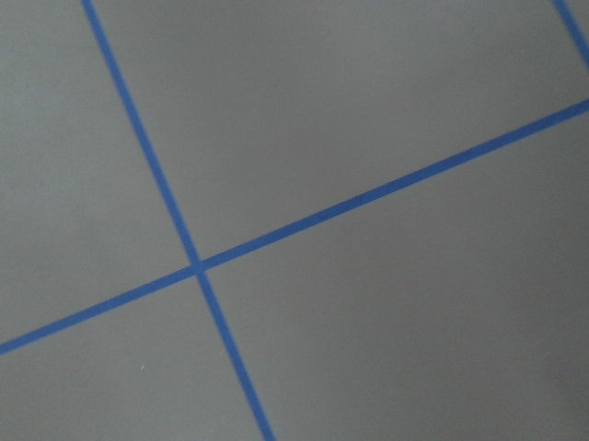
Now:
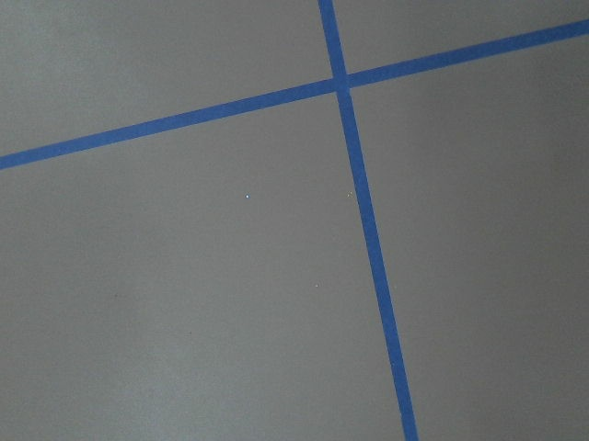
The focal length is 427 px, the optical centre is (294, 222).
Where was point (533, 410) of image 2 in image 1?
out of view
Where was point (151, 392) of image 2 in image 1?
out of view
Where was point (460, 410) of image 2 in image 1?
out of view
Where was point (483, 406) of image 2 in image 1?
out of view
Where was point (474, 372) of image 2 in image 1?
out of view
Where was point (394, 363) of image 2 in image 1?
out of view
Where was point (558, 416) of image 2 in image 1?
out of view
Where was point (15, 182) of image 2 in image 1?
out of view
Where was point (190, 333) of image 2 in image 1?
out of view
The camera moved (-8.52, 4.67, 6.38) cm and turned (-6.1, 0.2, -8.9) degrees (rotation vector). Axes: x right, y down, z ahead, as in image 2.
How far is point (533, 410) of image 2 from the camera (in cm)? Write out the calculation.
Same point in image 1: out of view, so can't triangulate
Estimated depth ≈ 32.0 cm
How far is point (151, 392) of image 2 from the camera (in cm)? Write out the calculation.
Same point in image 1: out of view, so can't triangulate
Estimated depth ≈ 34.7 cm
